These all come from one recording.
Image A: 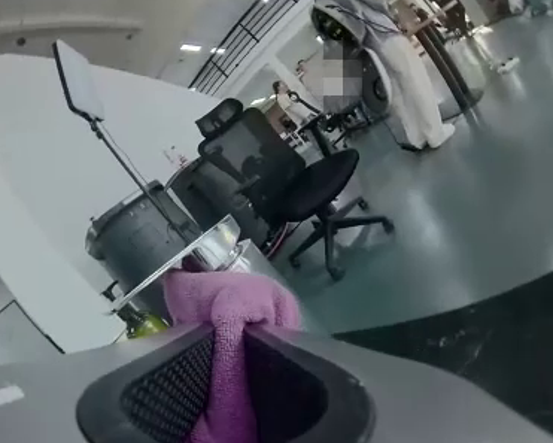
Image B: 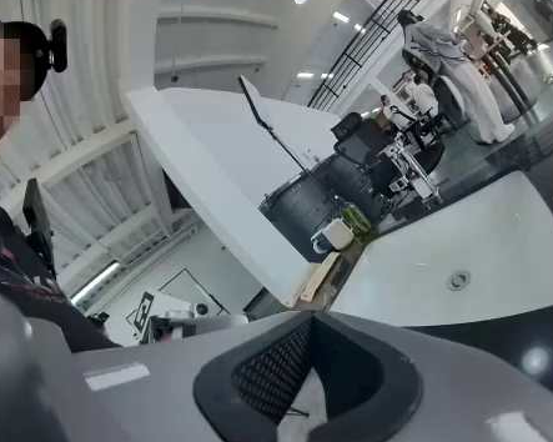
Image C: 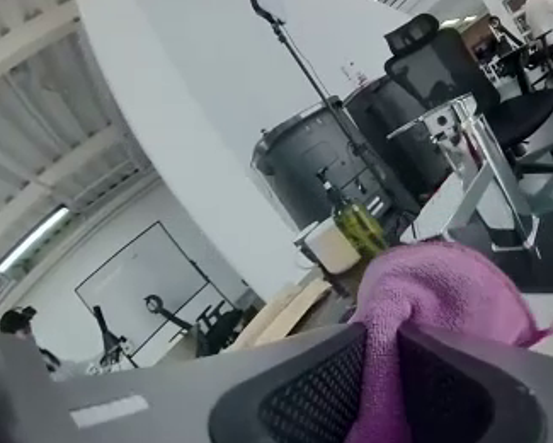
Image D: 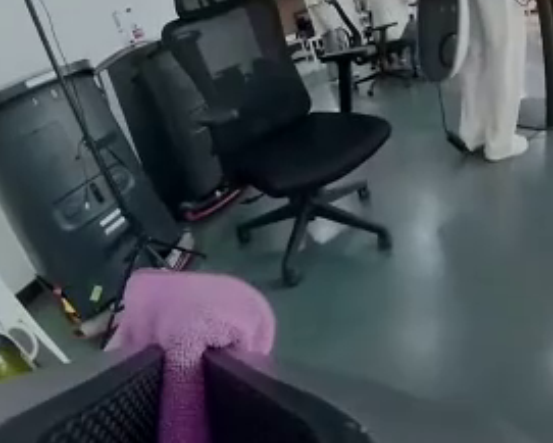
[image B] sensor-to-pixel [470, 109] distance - 100.0 cm.
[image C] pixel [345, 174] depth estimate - 126.6 cm.
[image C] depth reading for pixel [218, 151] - 99.6 cm.
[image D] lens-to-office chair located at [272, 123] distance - 122.0 cm.
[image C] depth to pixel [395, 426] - 8.5 cm.
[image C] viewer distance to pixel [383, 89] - 153.7 cm.
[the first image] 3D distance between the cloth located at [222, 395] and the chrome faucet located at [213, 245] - 8.4 cm.
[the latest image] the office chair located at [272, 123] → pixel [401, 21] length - 233.5 cm.
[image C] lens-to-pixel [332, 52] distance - 193.5 cm.
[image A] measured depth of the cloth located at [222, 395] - 9.3 cm.
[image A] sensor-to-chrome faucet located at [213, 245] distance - 13.4 cm.
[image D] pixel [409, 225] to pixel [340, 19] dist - 267.6 cm.
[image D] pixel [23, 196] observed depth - 82.1 cm.
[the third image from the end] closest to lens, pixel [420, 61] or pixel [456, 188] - Pixel [456, 188].
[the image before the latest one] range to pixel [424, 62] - 106.1 cm.
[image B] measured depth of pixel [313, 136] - 270.9 cm.
